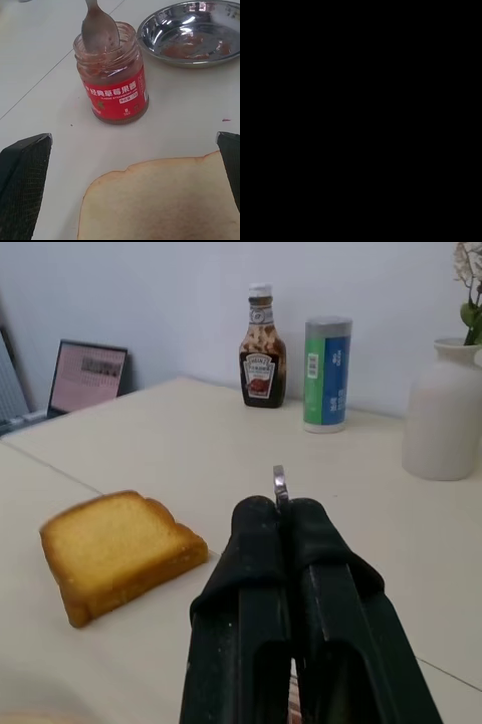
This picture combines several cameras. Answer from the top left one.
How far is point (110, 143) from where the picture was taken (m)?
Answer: 0.218 m
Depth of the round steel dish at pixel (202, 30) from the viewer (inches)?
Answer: 12.1 in
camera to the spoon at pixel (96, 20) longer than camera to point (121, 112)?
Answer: no
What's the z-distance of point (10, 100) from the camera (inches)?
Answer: 11.4 in
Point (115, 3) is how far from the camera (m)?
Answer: 0.433 m
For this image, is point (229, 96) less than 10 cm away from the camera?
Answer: no
